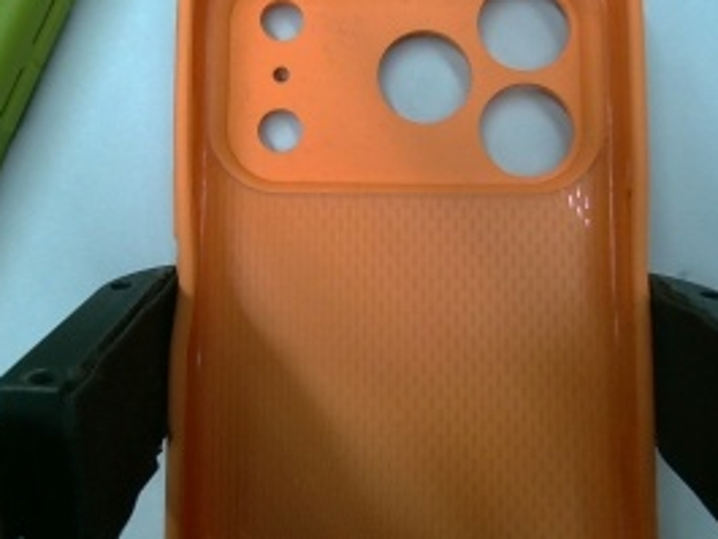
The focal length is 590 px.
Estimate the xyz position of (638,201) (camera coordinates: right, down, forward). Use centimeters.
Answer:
(3.9, -1.0, 8.4)

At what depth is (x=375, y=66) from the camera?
0.296 feet

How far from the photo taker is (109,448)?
0.07 m

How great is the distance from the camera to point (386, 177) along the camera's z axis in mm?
89

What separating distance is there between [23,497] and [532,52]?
0.09m

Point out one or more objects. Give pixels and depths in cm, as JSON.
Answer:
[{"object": "orange case", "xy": [410, 326], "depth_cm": 8.8}]

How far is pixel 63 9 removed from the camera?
10.3 centimetres

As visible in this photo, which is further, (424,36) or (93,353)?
(424,36)

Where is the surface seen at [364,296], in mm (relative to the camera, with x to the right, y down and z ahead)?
(1, 4, 88)

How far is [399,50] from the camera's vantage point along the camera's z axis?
0.306 feet

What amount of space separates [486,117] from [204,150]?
0.04 m

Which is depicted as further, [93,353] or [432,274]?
[432,274]

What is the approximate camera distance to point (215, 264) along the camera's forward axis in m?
0.09

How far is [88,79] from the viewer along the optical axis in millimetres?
106

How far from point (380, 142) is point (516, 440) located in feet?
0.16

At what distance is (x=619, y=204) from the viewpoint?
8.7cm

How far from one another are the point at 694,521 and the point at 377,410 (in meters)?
0.05

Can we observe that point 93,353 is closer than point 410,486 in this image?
Yes
